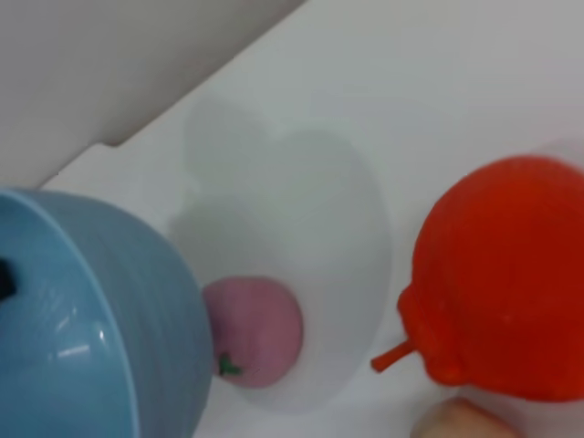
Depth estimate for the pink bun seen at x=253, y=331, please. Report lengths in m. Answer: approximately 0.282 m
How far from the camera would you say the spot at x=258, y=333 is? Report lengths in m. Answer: approximately 0.282 m
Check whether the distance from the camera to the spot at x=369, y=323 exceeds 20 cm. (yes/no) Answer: yes
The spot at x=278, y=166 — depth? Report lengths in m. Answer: approximately 0.343 m
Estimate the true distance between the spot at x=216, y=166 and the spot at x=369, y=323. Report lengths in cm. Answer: approximately 17.4 cm
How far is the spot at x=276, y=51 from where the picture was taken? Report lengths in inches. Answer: approximately 14.5 in
